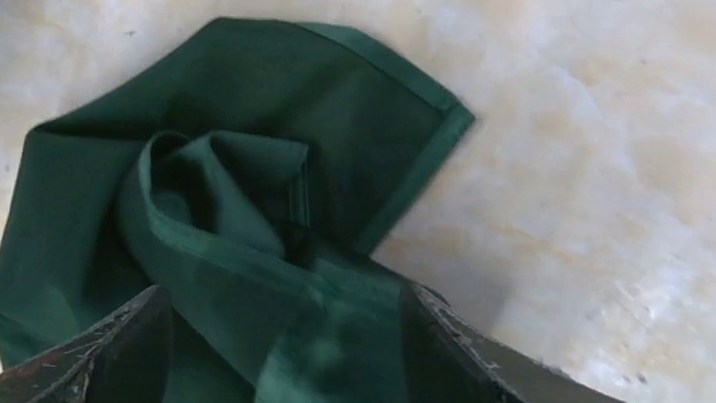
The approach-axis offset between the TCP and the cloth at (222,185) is 5.5 centimetres.
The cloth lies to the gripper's left.
